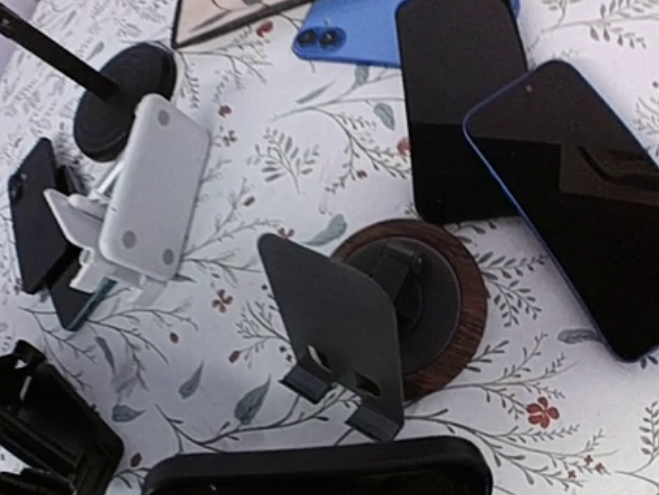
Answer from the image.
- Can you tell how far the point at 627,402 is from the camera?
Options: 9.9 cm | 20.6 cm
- 20.6 cm
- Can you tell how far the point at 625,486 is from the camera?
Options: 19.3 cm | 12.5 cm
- 19.3 cm
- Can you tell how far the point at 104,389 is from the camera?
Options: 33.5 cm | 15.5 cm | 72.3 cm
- 33.5 cm
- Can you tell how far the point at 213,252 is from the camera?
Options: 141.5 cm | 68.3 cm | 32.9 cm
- 32.9 cm
